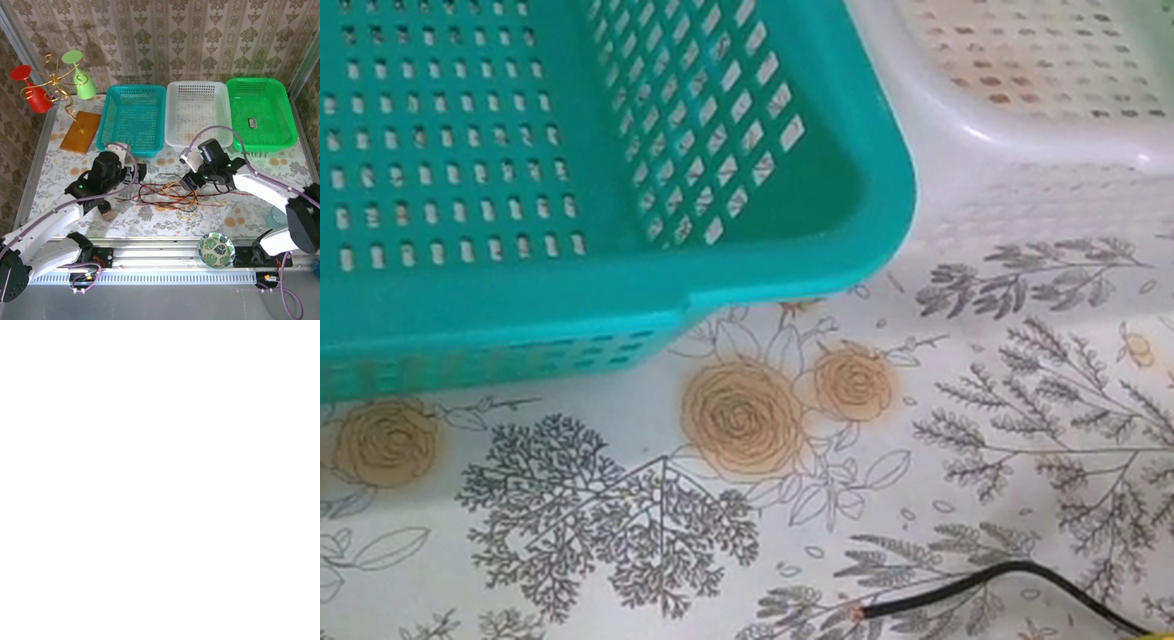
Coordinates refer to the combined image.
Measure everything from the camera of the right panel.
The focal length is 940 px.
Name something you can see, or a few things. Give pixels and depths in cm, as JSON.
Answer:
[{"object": "teal basket", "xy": [378, 327], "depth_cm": 15.6}, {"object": "white basket", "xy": [1095, 138], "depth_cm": 24.0}]

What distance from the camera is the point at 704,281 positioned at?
0.181m

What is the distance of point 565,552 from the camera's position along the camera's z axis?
251mm

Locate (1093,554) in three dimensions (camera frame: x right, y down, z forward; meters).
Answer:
(0.111, 0.076, 0.304)

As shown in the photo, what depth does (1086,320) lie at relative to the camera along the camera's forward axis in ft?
1.171

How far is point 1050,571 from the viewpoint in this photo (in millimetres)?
293

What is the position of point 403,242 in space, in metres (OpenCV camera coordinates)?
(-0.107, -0.024, 0.284)

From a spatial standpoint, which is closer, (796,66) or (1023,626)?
(796,66)

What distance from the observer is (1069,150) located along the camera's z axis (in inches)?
9.33

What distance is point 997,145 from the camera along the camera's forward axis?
23.1cm

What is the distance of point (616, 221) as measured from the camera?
309 mm

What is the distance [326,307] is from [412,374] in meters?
0.081

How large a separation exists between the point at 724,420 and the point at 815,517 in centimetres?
4.0

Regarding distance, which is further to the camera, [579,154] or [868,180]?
[579,154]

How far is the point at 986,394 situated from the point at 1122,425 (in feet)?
0.173

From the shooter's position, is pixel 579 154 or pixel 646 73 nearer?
pixel 646 73

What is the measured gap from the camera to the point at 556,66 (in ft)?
1.109

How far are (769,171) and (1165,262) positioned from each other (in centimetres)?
21.4
